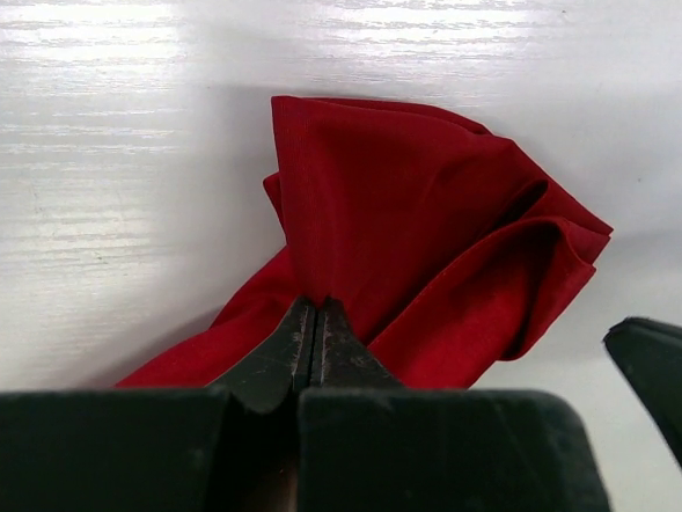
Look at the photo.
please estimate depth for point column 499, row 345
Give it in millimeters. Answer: 195mm.
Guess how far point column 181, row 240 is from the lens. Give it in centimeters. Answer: 16.5cm.
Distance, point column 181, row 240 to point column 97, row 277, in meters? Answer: 0.033m.
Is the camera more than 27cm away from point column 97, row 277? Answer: No.
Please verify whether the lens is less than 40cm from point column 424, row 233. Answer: Yes.
